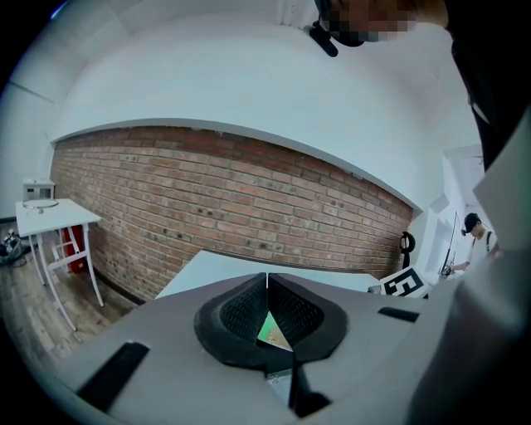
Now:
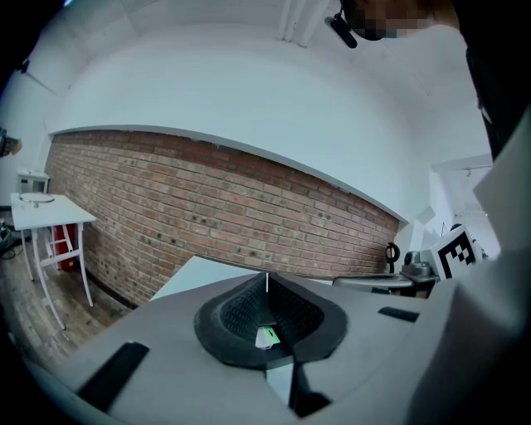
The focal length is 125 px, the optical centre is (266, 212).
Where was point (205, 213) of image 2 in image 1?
[211, 205]
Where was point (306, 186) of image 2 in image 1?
[317, 172]
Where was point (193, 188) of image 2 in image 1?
[197, 180]
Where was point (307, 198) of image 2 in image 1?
[318, 185]
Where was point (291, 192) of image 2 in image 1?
[301, 179]
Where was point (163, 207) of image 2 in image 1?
[168, 202]
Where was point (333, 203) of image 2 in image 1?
[346, 190]
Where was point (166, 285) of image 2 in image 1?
[171, 282]
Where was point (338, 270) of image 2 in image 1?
[352, 261]
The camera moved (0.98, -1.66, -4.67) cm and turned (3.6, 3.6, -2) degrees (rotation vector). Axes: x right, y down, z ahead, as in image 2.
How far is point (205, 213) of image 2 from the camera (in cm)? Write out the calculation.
Same point in image 1: (211, 205)
Lens distortion: small
With the camera's turn undone = (211, 205) rotated by (-3.6, -3.6, 2) degrees = (202, 211)
Disparity in x = 202 - 205 = -3 px, too small to triangulate
Estimated depth ~ 68.2 cm
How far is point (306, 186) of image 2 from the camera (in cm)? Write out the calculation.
Same point in image 1: (317, 172)
Lens distortion: small
With the camera's turn undone = (317, 172) rotated by (-3.6, -3.6, 2) degrees = (308, 183)
Disparity in y = 183 - 186 = -3 px, too small to triangulate
Estimated depth ~ 78.5 cm
